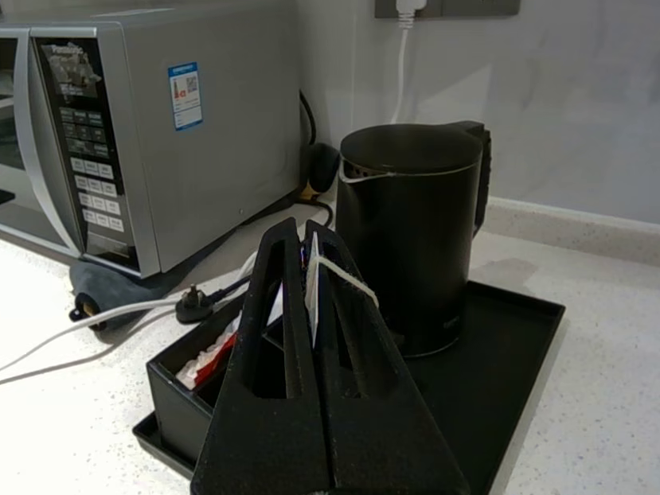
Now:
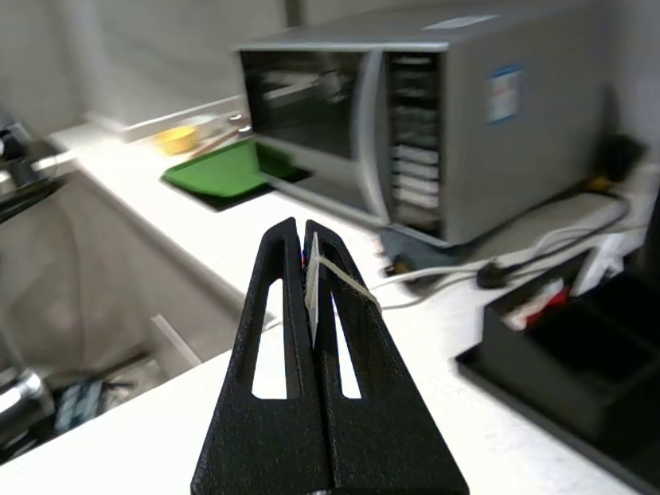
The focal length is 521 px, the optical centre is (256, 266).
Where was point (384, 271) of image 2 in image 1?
[71, 316]
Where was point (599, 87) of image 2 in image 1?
[294, 95]
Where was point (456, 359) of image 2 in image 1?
[135, 430]
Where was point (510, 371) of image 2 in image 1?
[192, 440]
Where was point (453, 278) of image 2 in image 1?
[152, 314]
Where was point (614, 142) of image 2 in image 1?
[315, 152]
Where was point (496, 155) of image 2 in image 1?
[188, 166]
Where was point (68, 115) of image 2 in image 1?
out of view
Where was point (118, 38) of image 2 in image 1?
out of view
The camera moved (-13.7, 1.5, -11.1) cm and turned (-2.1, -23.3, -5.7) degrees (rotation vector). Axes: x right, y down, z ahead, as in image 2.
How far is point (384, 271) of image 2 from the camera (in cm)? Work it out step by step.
Match in image 1: (71, 316)
Lens distortion: small
Corrected for the turn = (71, 316) rotated by (2.1, 23.3, 5.7) degrees = (287, 287)
Parallax in x = 287 - 384 = -97 px
Pixels from centre = 287 - 256 = 31 px
Depth = (focal length · move right - pixels from centre · move ahead) / parallax = (521 · (-13.7) - 31 · (-11.1)) / (-97) = (-7137.7 - (-344.1)) / (-97) = -6793.6 / (-97) = 70.0 cm
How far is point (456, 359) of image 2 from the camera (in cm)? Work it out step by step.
Match in image 1: (135, 430)
Lens distortion: small
Corrected for the turn = (135, 430) rotated by (2.1, 23.3, 5.7) degrees = (335, 405)
Parallax in x = 335 - 456 = -121 px
Pixels from centre = 335 - 256 = 79 px
Depth = (focal length · move right - pixels from centre · move ahead) / parallax = (521 · (-13.7) - 79 · (-11.1)) / (-121) = (-7137.7 - (-876.9)) / (-121) = -6260.8 / (-121) = 51.7 cm
